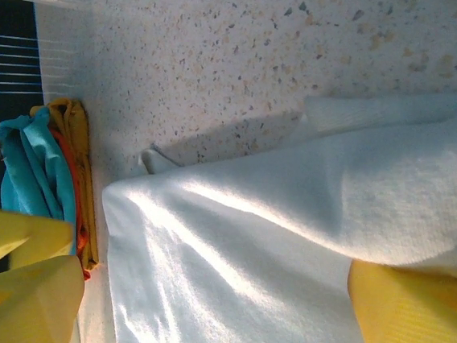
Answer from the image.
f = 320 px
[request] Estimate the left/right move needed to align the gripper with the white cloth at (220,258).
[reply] Probably 0.2 cm right.
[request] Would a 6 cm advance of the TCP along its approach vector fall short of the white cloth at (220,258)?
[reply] no
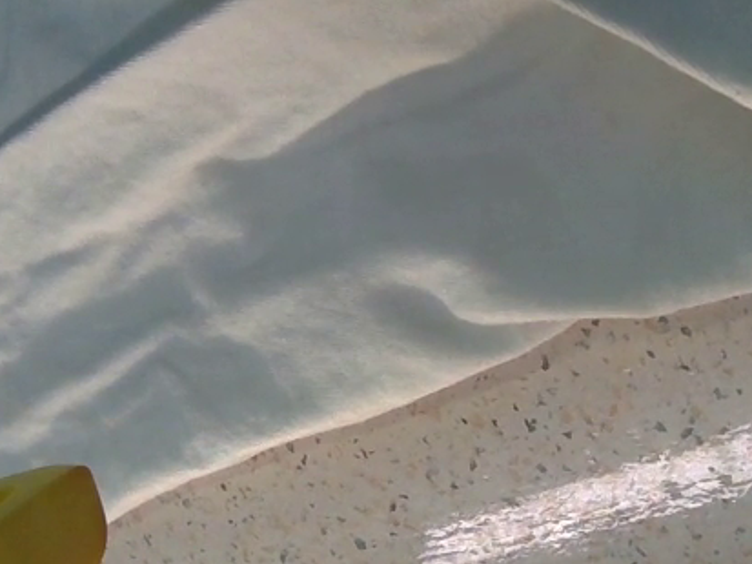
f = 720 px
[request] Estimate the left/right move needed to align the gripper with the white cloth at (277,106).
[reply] Probably 4.2 cm left.
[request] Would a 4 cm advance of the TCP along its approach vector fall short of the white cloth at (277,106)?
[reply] yes
